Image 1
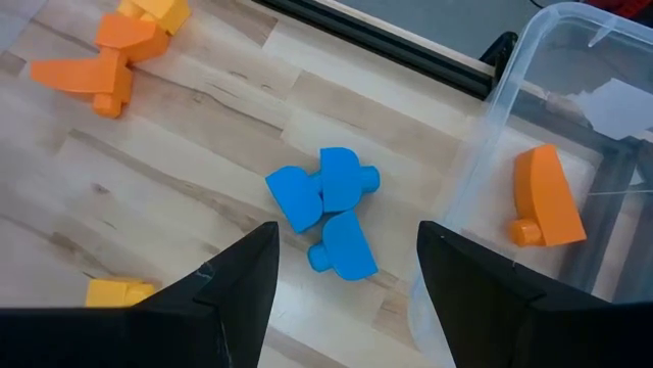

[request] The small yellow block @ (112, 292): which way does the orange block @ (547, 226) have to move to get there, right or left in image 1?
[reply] Left
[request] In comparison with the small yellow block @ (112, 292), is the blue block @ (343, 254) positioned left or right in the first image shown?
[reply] Right
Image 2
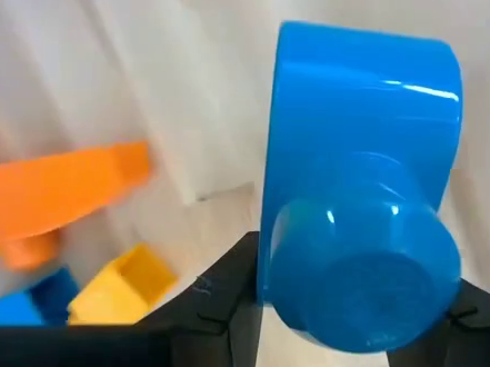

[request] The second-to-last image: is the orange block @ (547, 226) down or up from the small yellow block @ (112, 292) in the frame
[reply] Up
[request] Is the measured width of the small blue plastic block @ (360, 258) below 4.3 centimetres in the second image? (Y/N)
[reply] Y
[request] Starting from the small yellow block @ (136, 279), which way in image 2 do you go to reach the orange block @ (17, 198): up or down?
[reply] Up
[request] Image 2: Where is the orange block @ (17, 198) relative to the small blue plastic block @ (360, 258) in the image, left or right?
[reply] Left
